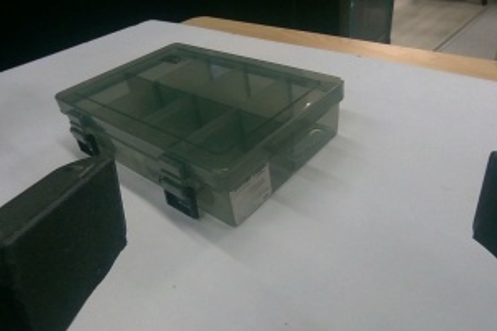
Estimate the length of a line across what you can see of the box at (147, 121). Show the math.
True size ≈ 20.4 cm
Endpoints: (58, 102), (310, 156)
Size in the image = sqrt((310 - 58)^2 + (156 - 102)^2) = 258 px
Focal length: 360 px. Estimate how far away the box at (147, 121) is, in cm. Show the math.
Distance from the camera = focal length * true size / size in the image = 360 * 20.4 / 258 = 28.5 cm
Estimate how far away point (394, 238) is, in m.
0.202
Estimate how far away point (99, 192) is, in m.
0.079
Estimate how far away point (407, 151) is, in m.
0.264
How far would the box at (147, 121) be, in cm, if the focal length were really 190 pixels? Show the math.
Distance from the camera = focal length * true size / size in the image = 190 * 20.4 / 258 = 15.0 cm
